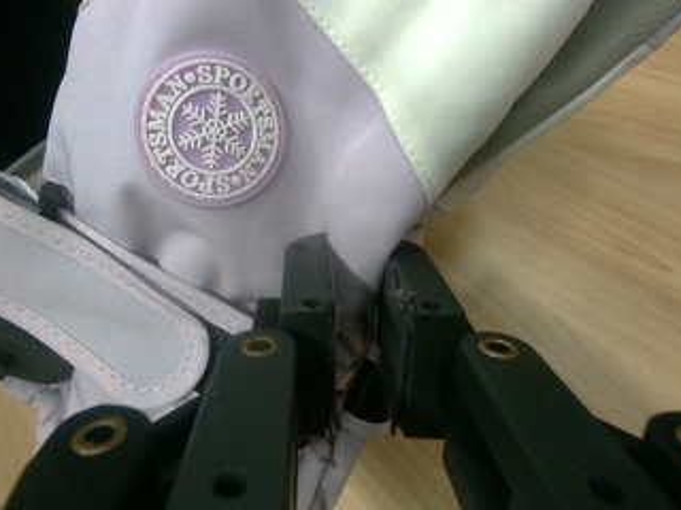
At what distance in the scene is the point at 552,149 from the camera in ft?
1.005

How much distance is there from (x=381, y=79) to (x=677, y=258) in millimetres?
244

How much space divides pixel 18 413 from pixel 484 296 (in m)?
0.301

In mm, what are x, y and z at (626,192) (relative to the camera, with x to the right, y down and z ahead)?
(165, -36, 280)

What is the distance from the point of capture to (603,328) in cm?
24.4

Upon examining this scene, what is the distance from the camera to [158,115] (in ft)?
0.269

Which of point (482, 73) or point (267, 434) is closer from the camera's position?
point (267, 434)

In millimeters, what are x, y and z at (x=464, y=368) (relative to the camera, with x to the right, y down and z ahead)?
(19, 17, 71)

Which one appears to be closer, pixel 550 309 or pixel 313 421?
pixel 313 421

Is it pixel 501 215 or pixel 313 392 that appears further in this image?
pixel 501 215

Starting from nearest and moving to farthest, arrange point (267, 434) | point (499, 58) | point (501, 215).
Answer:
point (267, 434)
point (499, 58)
point (501, 215)

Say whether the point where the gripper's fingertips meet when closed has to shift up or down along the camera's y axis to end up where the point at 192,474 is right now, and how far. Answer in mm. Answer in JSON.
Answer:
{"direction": "down", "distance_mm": 17}

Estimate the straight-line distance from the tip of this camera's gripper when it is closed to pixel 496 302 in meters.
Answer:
0.174

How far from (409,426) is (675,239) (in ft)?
0.808

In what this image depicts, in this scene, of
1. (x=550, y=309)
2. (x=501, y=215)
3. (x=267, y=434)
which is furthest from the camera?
(x=501, y=215)

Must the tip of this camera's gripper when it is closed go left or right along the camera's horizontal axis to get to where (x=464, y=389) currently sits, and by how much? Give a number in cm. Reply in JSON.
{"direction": "right", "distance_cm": 1.8}

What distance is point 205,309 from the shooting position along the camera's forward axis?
0.313 ft

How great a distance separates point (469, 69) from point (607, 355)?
0.688ft

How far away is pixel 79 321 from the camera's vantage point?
0.300ft

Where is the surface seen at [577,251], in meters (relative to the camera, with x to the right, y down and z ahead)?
(0.132, -0.002, 0.268)

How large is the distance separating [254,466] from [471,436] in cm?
3.8

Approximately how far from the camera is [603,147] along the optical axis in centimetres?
29.8

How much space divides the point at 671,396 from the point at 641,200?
11.1 cm

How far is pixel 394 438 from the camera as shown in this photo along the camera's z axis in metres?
0.238

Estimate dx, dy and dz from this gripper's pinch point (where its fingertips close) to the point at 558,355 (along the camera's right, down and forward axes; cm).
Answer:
(11.0, 4.5, 13.0)

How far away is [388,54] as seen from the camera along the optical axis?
0.081 meters

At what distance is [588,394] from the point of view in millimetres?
231
